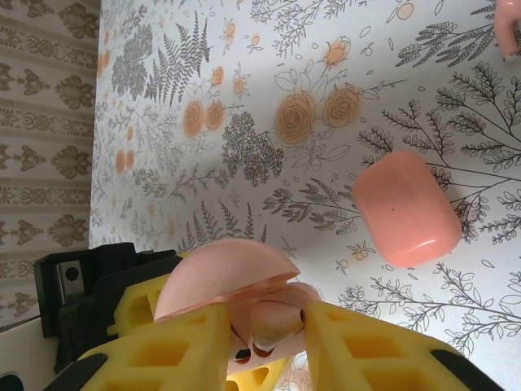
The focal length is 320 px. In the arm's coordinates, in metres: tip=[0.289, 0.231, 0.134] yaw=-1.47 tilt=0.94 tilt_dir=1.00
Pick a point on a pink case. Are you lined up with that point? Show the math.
Pink case: at (409, 217)
Going straight down, the gripper lands at: (266, 316)
Gap right in the picture ≈ 0.002 m
Gap up in the picture ≈ 0.029 m
Picture right, in the arm's axes = (cos(yaw), sin(yaw)) = (cos(-1.47), sin(-1.47)) = (0.101, -0.995)
Picture up, in the arm's axes = (-sin(yaw), cos(yaw)) = (0.995, 0.101)
Move = gap right · picture right + gap up · picture up = 0.002 · (0.101, -0.995) + 0.029 · (0.995, 0.101) = (0.029, 0.001) m
Goal = tip + move = (0.289, 0.231) + (0.029, 0.001) = (0.318, 0.232) m
Length of the move = √(0.029² + 0.001²) = 0.029 m
Lined up (within 0.02 m)? 0.029 ≥ 0.02, so no
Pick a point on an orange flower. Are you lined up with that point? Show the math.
Orange flower: at (295, 113)
Going straight down, the gripper lands at: (266, 316)
Gap right in the picture ≈ -0.086 m (measured parallel to the ground, though from here the point appears right of the landing spot)
Gap up in the picture ≈ 0.111 m
Picture right, in the arm's axes = (cos(yaw), sin(yaw)) = (cos(-1.47), sin(-1.47)) = (0.101, -0.995)
Picture up, in the arm's axes = (-sin(yaw), cos(yaw)) = (0.995, 0.101)
Move = gap right · picture right + gap up · picture up = -0.086 · (0.101, -0.995) + 0.111 · (0.995, 0.101) = (0.102, 0.097) m
Goal = tip + move = (0.289, 0.231) + (0.102, 0.097) = (0.391, 0.328) m
Length of the move = √(0.102² + 0.097²) = 0.141 m
Lined up (within 0.02 m)? 0.141 ≥ 0.02, so no
